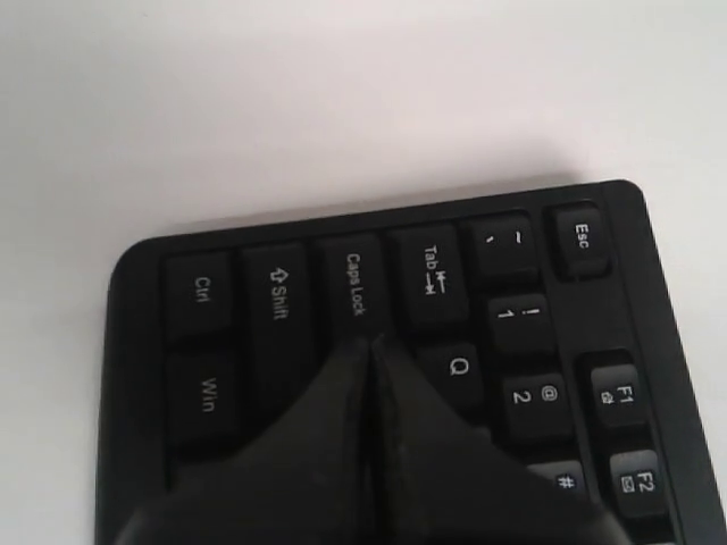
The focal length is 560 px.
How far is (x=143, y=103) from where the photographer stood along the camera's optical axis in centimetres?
16.6

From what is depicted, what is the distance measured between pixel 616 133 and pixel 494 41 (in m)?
0.046

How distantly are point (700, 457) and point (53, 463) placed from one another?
0.513ft

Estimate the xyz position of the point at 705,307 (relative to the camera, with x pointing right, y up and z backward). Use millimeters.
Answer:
(96, -16, -157)

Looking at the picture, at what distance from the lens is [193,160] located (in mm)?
162

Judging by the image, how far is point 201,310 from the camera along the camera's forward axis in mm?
136

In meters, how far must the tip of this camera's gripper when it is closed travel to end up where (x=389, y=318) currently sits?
0.023

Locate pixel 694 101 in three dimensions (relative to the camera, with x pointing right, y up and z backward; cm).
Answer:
(10.0, 4.5, -17.1)

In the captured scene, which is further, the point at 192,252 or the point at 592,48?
the point at 592,48

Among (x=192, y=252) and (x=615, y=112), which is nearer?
(x=192, y=252)

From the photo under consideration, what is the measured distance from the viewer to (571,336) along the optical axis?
13.6 centimetres

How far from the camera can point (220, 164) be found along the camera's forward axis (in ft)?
0.532

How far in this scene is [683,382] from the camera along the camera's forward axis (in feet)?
0.442

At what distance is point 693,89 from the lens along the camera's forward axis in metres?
0.172

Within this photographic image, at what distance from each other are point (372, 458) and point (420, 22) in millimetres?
131

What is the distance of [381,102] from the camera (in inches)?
6.62

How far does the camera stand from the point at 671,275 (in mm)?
159

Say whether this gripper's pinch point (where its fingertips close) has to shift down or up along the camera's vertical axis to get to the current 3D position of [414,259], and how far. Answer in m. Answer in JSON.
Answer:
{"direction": "up", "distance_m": 0.031}

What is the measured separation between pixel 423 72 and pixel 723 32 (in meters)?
0.096

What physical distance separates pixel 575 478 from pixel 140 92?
155mm

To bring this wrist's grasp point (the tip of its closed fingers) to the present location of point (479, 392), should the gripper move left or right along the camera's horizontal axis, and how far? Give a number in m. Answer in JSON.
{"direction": "right", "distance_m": 0.026}

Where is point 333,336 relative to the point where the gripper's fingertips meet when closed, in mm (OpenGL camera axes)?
(-9, 13, -14)

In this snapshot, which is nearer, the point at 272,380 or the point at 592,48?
the point at 272,380

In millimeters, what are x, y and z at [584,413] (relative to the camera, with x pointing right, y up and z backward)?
(52, -38, -131)

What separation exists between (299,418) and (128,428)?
0.071m
